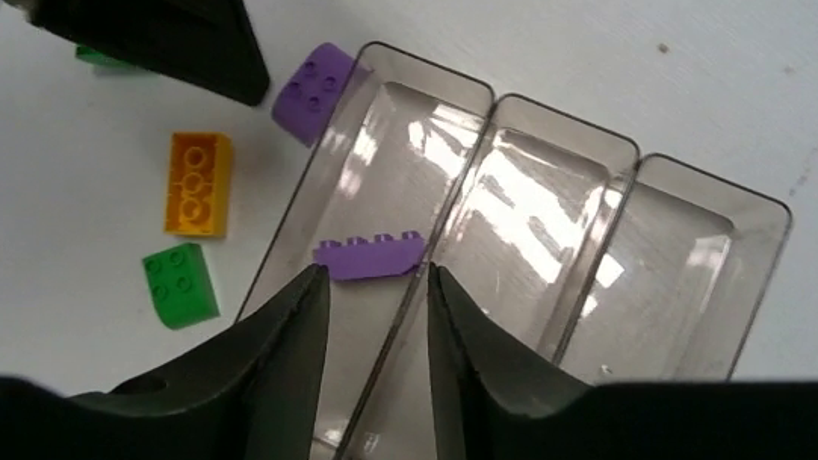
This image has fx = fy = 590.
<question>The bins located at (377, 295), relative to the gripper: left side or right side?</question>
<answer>Hmm, left.</answer>
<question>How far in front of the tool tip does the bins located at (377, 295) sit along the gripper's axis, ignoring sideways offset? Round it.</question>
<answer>The bins located at (377, 295): 11 cm.</answer>
